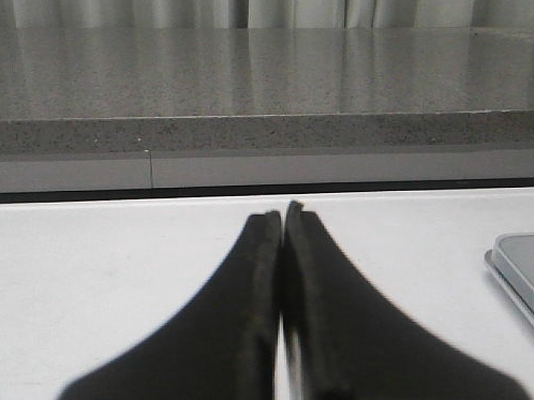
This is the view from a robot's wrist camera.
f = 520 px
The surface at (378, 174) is 1.8 centimetres above the table.
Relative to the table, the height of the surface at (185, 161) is 4.1 centimetres.
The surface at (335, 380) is 22.4 centimetres above the table.
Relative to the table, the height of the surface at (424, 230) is 0.0 centimetres.
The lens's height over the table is 27.2 centimetres.
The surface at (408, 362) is 22.4 centimetres above the table.
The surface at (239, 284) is 21.8 centimetres above the table.
